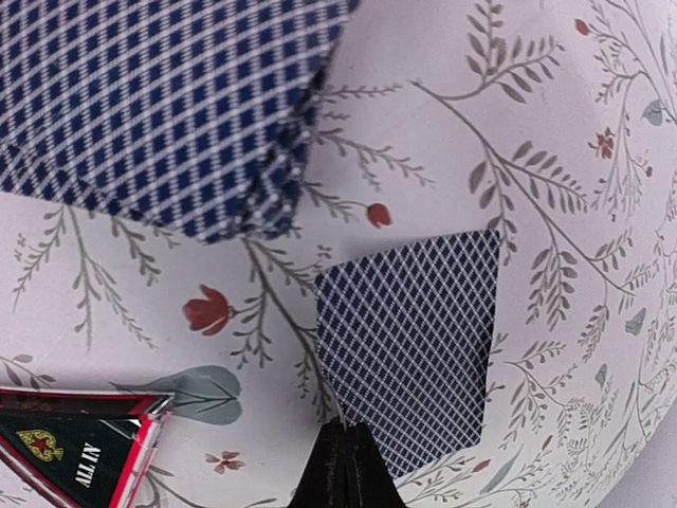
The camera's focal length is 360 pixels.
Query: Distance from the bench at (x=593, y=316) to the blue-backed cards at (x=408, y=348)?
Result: 10.4 centimeters
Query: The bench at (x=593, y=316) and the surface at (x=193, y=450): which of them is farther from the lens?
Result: The bench at (x=593, y=316)
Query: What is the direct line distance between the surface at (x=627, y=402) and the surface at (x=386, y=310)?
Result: 24.4 centimeters
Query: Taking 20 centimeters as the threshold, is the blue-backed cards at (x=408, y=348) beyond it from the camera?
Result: Nope
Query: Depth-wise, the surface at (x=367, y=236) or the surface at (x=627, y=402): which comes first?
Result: The surface at (x=367, y=236)
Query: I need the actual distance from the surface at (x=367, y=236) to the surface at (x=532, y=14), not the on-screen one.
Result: 9.3 centimeters
